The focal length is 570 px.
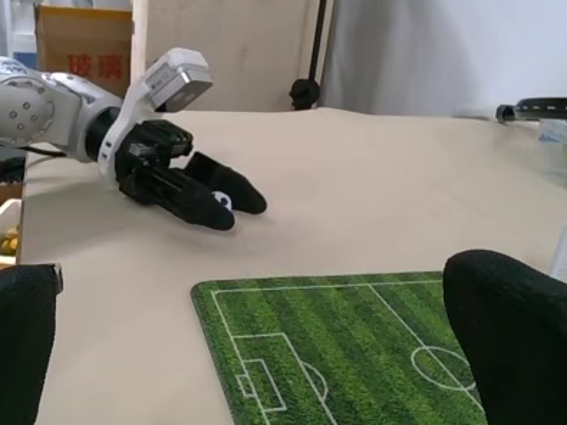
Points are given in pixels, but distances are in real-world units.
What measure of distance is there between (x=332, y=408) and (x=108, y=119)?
0.303 metres

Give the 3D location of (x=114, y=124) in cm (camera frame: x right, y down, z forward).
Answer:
(-13.3, -7.0, 44.0)

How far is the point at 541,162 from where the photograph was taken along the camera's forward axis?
742mm

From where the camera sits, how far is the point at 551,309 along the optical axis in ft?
0.247

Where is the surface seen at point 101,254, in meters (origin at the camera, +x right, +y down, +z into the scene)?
(-0.120, 0.028, 0.362)

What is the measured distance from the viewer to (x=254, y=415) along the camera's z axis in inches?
9.55

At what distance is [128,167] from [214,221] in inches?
3.18

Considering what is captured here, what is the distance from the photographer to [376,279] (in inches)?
14.97

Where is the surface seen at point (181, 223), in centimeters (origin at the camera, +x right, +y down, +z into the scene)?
(-7.8, 0.8, 42.7)

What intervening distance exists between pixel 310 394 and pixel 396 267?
16.3cm

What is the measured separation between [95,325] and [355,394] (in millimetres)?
138

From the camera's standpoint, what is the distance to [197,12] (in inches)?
43.11

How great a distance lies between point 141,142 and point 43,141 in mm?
89

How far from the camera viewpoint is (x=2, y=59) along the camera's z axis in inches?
16.50

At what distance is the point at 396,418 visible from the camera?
254mm

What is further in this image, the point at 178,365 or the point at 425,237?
the point at 425,237

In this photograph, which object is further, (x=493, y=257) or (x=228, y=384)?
(x=228, y=384)

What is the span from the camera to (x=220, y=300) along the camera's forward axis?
32.7cm

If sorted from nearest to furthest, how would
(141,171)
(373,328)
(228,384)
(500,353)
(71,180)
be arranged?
(500,353) < (228,384) < (373,328) < (141,171) < (71,180)

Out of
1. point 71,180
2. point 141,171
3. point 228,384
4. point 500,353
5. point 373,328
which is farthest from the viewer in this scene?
point 71,180

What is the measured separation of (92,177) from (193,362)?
27.7cm

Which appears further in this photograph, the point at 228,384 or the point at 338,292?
the point at 338,292

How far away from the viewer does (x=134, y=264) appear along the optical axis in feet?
1.166
